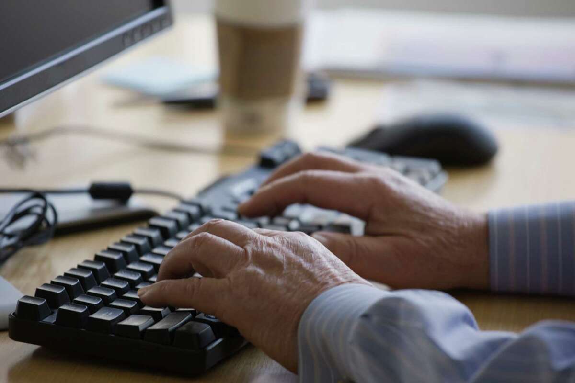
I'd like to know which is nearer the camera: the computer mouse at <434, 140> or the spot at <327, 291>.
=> the spot at <327, 291>
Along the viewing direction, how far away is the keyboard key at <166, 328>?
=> 66.2 cm
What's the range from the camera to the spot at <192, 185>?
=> 96.5 cm
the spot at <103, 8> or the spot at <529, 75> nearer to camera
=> the spot at <103, 8>
